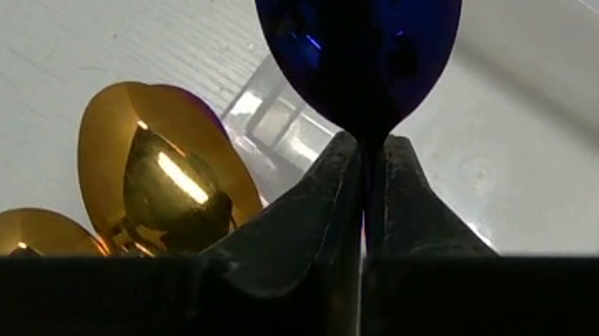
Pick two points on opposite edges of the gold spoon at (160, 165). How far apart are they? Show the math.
Physical size ≈ 4.1 cm
Opposite edges: (85, 203), (225, 133)
Size in the image = √((225 - 85)² + (203 - 133)²) = 157 px
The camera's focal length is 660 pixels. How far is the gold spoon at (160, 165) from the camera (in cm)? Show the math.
Depth = focal length · physical size / size in the image = 660 · 4.1 / 157 = 17.2 cm
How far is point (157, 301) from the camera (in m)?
0.036
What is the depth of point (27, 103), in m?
0.260
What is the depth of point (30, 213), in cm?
17.4
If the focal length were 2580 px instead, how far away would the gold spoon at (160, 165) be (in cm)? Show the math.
Depth = focal length · physical size / size in the image = 2580 · 4.1 / 157 = 67.4 cm
